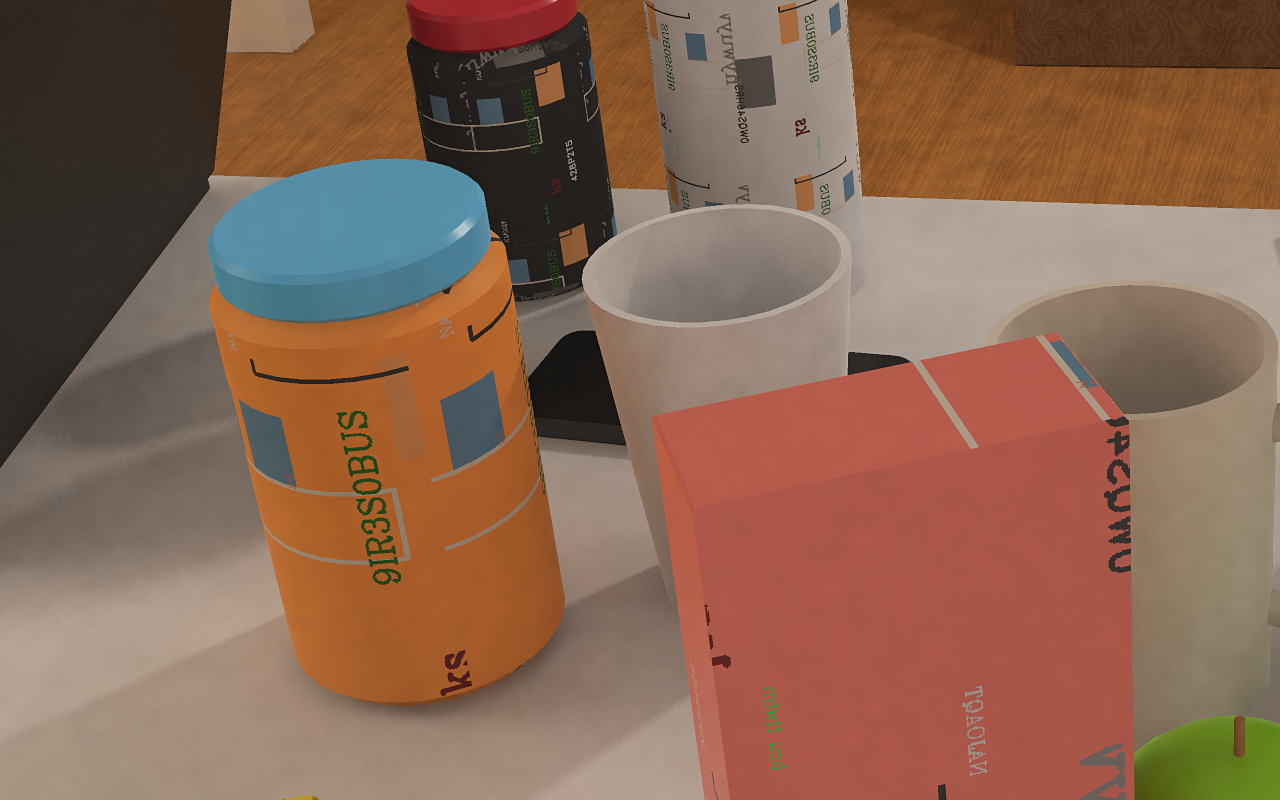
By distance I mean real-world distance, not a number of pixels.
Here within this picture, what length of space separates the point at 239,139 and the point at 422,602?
2.56m

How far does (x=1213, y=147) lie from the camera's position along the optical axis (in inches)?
106.27

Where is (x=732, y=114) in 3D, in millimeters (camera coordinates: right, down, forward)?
(34, -105, 811)

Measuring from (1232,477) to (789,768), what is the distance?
175mm

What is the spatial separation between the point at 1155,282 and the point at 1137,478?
0.08m

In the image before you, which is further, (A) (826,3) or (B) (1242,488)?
(A) (826,3)

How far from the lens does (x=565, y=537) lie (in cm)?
73.8

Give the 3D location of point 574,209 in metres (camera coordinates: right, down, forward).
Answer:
(-0.026, -0.076, 0.877)

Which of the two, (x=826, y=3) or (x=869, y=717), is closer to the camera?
(x=869, y=717)

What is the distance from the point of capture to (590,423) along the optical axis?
78.7cm

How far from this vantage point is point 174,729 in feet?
2.20

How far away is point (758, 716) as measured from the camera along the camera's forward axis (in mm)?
453

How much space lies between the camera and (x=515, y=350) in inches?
25.19

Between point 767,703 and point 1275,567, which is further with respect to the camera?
point 1275,567

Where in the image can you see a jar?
[518, 127]

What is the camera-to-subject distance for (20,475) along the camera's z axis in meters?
0.82

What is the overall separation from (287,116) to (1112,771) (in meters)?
2.81

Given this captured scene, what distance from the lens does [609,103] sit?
3.07m
